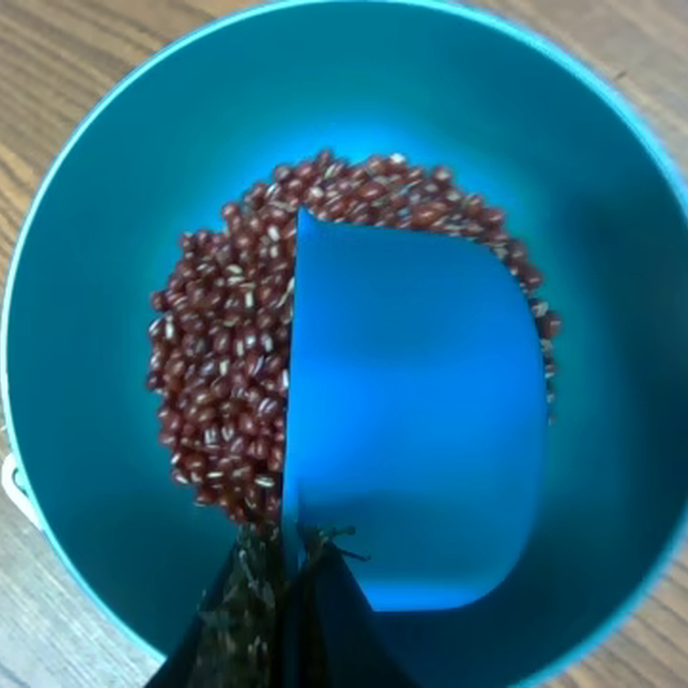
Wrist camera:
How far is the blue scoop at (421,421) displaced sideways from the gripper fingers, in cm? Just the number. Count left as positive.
-2.0
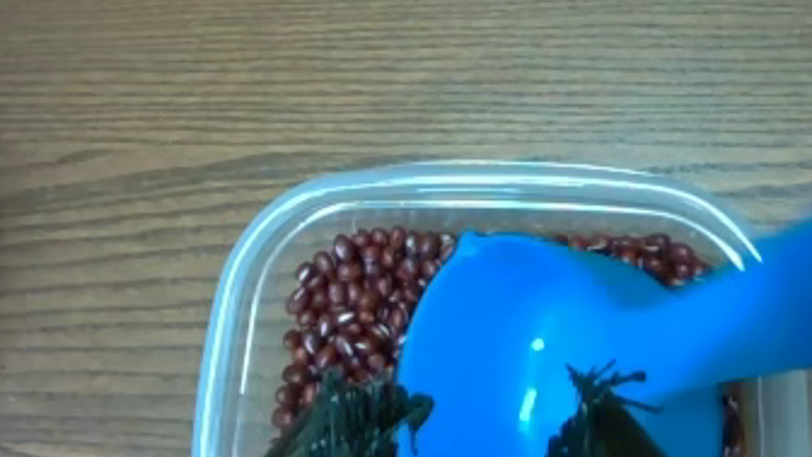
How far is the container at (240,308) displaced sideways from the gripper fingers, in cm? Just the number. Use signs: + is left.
7.0
